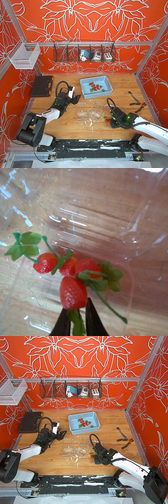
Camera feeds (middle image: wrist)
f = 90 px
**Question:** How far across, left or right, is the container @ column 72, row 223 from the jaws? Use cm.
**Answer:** 0.8 centimeters to the left.

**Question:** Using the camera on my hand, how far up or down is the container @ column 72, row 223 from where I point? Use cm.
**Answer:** A correction of 6.6 centimeters up.

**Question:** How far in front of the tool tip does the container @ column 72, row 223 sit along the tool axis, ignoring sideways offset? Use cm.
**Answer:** 4.5 centimeters or so.

